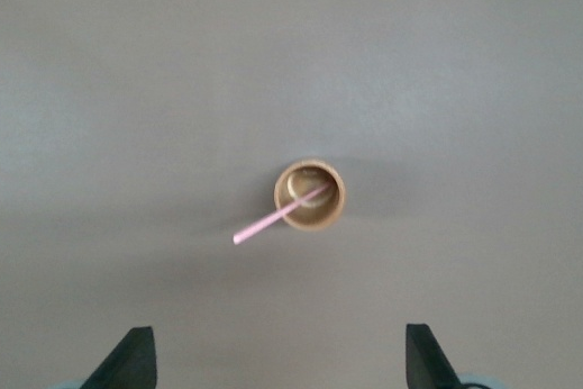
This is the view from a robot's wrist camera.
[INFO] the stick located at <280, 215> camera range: 50.0 centimetres
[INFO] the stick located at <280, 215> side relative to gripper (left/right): left
